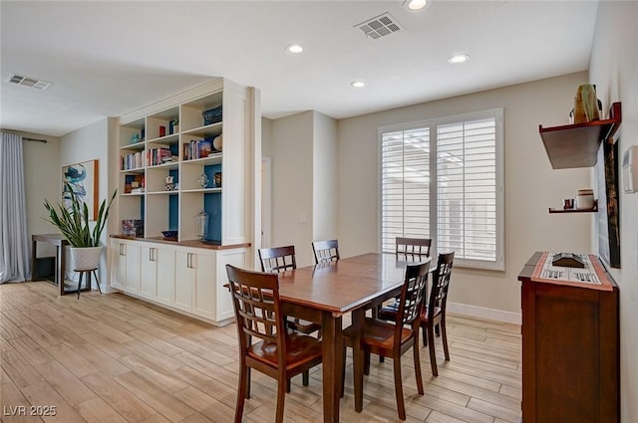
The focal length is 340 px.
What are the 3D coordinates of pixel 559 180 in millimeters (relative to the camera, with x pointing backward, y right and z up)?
(-3484, 2485, 319)

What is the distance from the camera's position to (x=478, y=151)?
3.94 metres

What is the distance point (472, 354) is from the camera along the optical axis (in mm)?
2961

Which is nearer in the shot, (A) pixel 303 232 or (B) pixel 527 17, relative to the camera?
(B) pixel 527 17

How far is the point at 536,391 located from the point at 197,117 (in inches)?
167

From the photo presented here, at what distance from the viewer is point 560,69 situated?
10.9ft

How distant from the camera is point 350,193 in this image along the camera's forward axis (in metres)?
5.08

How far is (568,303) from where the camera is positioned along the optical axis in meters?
1.59

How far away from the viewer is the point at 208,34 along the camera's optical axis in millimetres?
2688

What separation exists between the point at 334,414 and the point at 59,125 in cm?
639

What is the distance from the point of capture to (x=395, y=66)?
3293 mm

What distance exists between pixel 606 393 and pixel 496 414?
0.77 m

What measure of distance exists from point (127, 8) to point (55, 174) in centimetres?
560

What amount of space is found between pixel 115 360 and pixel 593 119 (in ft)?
12.2

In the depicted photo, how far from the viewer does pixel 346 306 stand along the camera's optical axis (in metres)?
1.76

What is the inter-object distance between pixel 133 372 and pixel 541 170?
14.1 feet

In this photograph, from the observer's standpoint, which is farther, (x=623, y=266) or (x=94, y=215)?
(x=94, y=215)

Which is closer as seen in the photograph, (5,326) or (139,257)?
(5,326)

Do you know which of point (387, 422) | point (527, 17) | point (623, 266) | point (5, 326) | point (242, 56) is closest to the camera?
point (623, 266)

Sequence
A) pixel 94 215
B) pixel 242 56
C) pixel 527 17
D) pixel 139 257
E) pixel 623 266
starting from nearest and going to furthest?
pixel 623 266, pixel 527 17, pixel 242 56, pixel 139 257, pixel 94 215

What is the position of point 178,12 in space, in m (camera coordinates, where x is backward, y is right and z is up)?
(-2.38, -0.99, 1.40)

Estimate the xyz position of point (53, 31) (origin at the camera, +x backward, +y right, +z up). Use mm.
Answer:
(-2643, -2080, 1413)

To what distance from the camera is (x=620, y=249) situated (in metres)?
1.54
